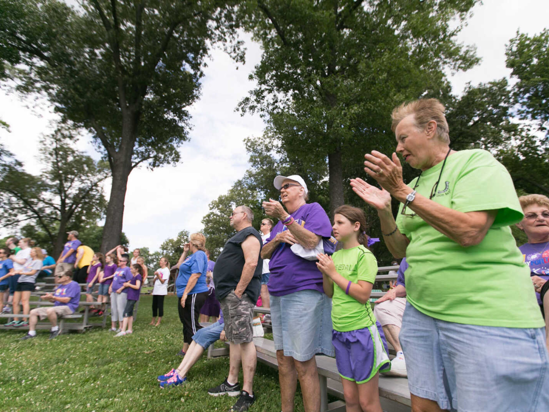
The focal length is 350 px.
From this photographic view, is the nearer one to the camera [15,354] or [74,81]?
[15,354]

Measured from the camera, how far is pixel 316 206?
317 cm

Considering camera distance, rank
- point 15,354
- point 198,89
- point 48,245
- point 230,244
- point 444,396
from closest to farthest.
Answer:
point 444,396 → point 230,244 → point 15,354 → point 198,89 → point 48,245

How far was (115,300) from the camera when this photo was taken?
894cm

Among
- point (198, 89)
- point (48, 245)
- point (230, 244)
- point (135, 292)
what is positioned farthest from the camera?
point (48, 245)

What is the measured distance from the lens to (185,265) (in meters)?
5.82

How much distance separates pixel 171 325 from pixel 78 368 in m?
4.46

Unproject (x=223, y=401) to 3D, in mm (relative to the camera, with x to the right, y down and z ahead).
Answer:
(-545, 2103, 3784)

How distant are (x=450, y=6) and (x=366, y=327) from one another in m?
17.0

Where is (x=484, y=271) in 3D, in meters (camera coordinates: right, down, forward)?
(0.88, 0.28, 1.45)

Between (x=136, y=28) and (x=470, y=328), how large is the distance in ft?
58.1

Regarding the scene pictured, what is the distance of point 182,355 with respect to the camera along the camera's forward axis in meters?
5.88

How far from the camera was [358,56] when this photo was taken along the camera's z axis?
1397 cm

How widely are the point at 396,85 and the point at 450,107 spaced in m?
7.51

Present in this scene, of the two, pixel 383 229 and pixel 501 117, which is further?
pixel 501 117

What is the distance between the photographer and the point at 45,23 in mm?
14948

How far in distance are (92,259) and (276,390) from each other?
9219 mm

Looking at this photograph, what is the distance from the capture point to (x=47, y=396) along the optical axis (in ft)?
13.5

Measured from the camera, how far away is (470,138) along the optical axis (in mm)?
19357

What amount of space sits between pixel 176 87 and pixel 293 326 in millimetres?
16588

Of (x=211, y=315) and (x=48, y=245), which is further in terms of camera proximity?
(x=48, y=245)

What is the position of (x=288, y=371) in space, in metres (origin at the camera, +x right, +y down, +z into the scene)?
(0.12, 1.42, 3.01)

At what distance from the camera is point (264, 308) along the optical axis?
196 inches
